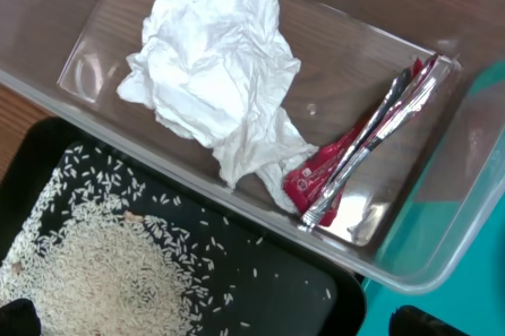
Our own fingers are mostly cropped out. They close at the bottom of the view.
**Question:** find the forward offset of the tissue at pixel [213, 66] from the fingertips along the approach axis
**Answer:** 8.3 inches

**Question:** Robot, how far are your fingertips from the black tray at pixel [281, 303]?
**Answer:** 7.8 inches

**Question:** Work out whether, in its camera frame, the gripper shifts up or down to point straight at the tissue at pixel [213, 66].
**Answer:** up

